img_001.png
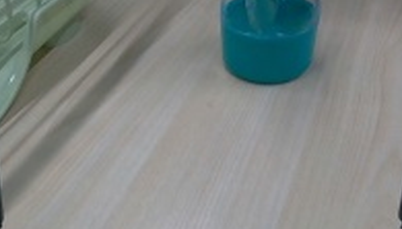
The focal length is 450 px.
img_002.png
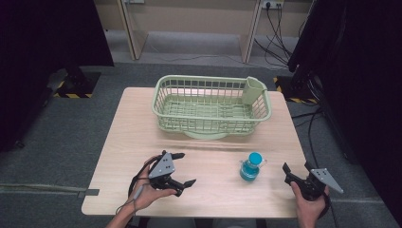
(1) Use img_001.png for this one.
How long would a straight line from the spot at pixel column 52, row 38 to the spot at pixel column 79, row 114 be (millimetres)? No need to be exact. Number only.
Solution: 94
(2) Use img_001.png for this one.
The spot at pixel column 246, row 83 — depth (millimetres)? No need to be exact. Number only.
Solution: 314
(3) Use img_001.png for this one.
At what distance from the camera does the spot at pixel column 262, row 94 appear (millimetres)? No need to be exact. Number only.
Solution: 304
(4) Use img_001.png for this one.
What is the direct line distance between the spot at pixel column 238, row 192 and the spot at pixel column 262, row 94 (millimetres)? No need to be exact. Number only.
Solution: 86
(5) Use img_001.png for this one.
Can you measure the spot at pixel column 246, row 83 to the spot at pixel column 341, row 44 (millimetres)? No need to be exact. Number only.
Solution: 87
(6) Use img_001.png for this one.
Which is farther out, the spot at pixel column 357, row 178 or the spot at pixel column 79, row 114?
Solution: spot at pixel column 79, row 114
